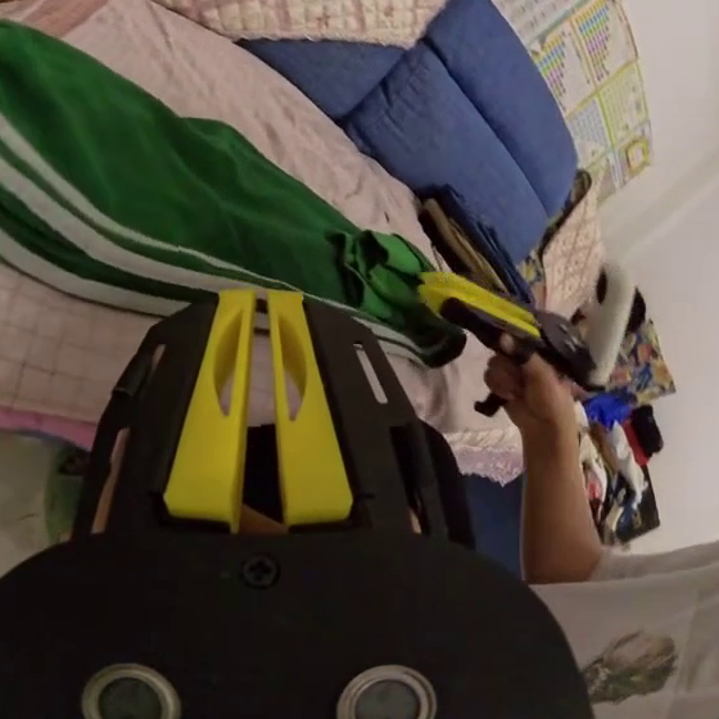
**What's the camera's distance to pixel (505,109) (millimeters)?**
approx. 1791 mm

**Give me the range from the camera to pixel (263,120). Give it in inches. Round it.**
approx. 38 in

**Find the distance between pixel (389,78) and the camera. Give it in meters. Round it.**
approx. 1.44 m

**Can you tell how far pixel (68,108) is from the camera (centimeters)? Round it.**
approx. 31 cm

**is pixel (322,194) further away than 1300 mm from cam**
no

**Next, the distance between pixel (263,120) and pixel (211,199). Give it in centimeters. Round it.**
approx. 62 cm

